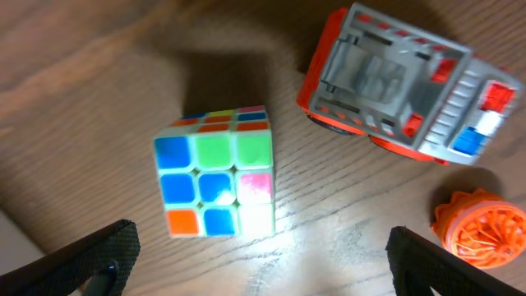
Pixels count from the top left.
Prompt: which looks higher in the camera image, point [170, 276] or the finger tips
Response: the finger tips

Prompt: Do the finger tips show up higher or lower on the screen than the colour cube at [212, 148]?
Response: lower

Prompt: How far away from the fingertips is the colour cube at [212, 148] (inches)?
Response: 2.0in

